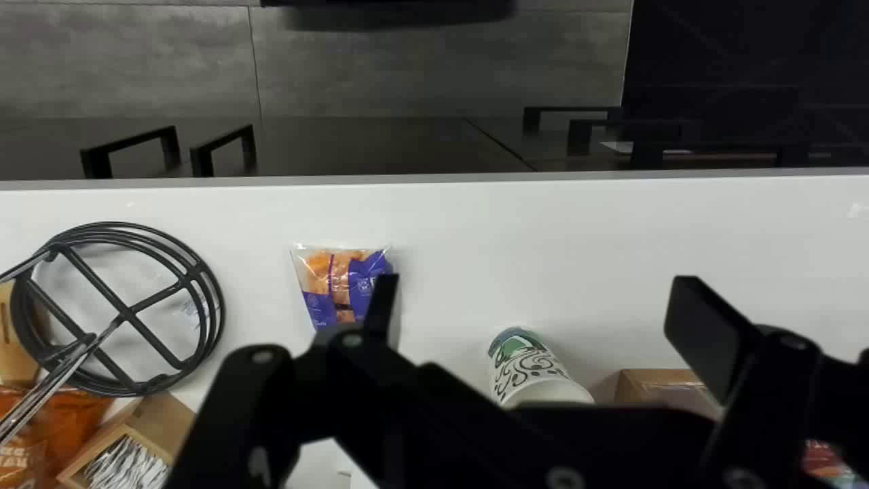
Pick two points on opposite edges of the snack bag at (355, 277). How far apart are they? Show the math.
True span ≈ 8.7 cm
Edge pixels: (300, 291), (394, 269)
Apparent span = √((394 − 300)² + (291 − 269)²) = 97 px
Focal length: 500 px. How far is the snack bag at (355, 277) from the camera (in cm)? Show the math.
Distance from the camera = focal length × true span / apparent span = 500 × 8.7 / 97 = 44.8 cm
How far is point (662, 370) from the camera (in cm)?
54.2
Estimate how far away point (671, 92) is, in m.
1.245
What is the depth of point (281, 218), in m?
0.445
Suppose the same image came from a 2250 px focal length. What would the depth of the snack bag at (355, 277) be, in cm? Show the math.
Distance from the camera = focal length × true span / apparent span = 2250 × 8.7 / 97 = 201.8 cm
